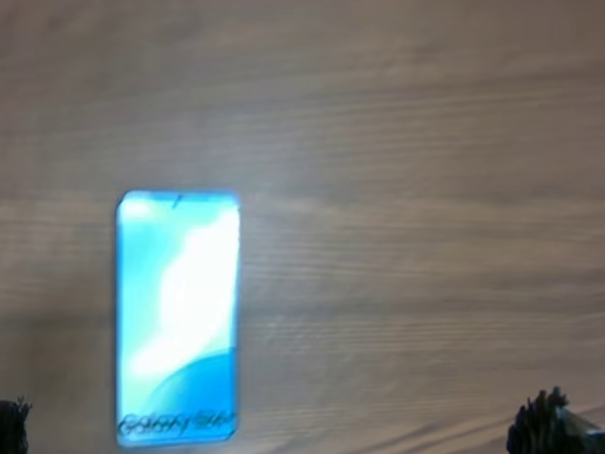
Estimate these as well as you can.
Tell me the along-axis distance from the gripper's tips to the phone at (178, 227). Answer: 0.22 m
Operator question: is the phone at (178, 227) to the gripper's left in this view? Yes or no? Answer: yes
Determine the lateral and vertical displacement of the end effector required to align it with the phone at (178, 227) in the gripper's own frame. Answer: left: 0.05 m, down: 0.05 m
